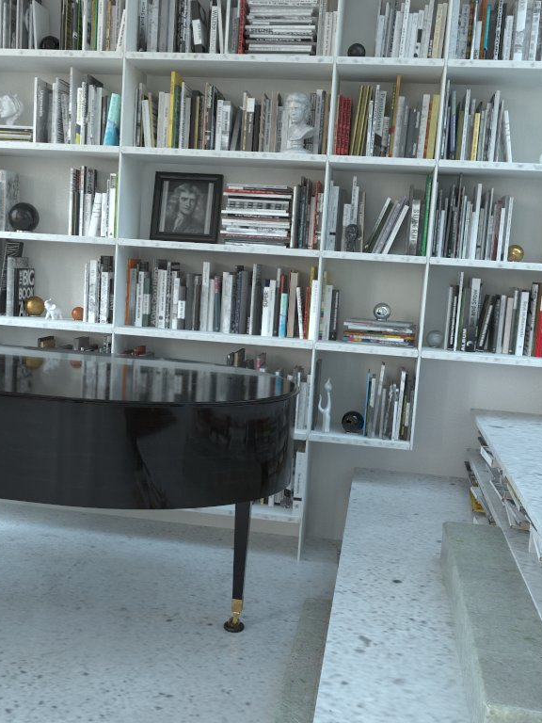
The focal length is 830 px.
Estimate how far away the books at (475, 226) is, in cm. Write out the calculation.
Edges: (479, 183), (471, 259)
True size ≈ 30.6 cm
Apparent size = √((479 - 471)² + (259 - 183)²) = 76 px
Depth = focal length · true size / apparent size = 830 · 30.6 / 76 = 334.2 cm
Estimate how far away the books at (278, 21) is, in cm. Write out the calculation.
Edges: (248, 21), (316, 20)
True size ≈ 27.8 cm
Apparent size = √((316 - 248)² + (21 - 20)²) = 68 px
Depth = focal length · true size / apparent size = 830 · 27.8 / 68 = 339.3 cm
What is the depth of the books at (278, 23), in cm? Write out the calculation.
Edges: (248, 23), (315, 22)
True size ≈ 27.2 cm
Apparent size = √((315 - 248)² + (23 - 22)²) = 67 px
Depth = focal length · true size / apparent size = 830 · 27.2 / 67 = 337.0 cm
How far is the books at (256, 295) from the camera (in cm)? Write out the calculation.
Edges: (258, 263), (253, 335)
True size ≈ 30.4 cm
Apparent size = √((258 - 253)² + (335 - 263)²) = 72 px
Depth = focal length · true size / apparent size = 830 · 30.4 / 72 = 350.4 cm
